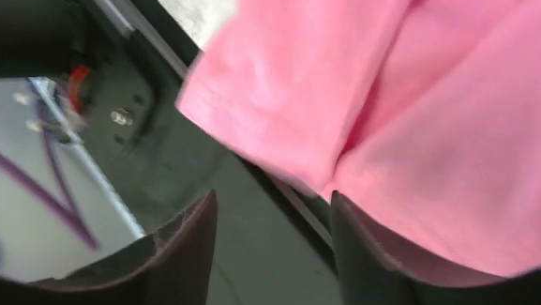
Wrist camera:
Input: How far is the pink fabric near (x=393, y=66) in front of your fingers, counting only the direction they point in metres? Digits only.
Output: 0.052
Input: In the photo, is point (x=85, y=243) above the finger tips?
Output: no
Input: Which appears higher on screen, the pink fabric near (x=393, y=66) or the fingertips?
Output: the pink fabric near (x=393, y=66)
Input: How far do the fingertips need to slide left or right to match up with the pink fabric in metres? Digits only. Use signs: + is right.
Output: 0.054
